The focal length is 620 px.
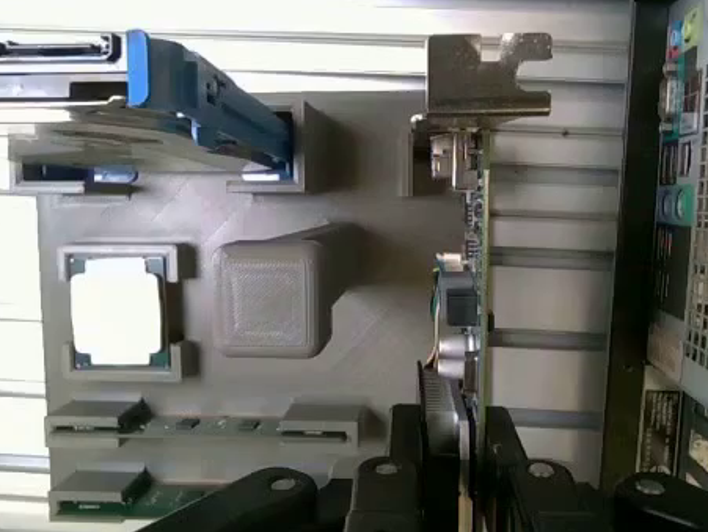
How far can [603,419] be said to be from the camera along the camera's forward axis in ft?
0.959

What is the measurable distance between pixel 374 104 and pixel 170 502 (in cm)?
21.4

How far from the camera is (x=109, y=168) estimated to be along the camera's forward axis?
297 mm

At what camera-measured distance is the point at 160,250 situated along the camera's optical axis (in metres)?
0.296

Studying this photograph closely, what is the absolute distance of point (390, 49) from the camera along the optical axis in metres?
0.291

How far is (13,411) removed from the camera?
0.330 meters

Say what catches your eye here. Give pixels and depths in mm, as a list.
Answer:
- holder (270, 396): 306 mm
- small square chip (116, 309): 295 mm
- gpu (460, 317): 147 mm

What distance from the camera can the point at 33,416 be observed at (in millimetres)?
329

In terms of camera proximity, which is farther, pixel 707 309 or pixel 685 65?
pixel 685 65

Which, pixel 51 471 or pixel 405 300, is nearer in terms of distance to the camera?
pixel 405 300

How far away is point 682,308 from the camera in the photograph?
0.768 feet

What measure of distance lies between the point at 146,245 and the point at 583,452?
23.2 cm

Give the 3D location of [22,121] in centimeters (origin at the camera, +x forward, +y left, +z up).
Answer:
(15.3, 7.9, 3.5)

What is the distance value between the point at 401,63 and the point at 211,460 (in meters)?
0.214

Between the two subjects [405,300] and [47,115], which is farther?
[405,300]

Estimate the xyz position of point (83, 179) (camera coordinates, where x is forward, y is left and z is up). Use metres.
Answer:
(0.294, 0.124, 0.040)

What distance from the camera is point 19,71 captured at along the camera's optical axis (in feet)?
0.487

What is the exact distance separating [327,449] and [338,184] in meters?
0.122
